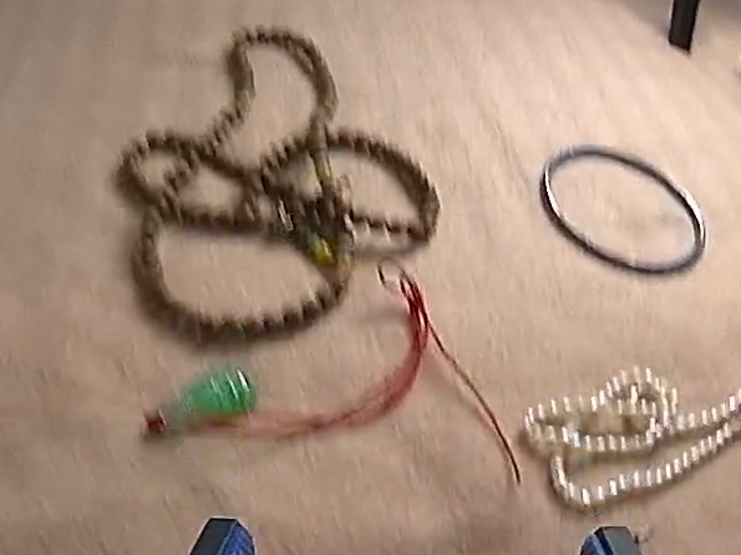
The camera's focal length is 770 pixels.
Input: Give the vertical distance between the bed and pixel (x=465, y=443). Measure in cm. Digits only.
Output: 0.0
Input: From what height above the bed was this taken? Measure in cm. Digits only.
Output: 19.1
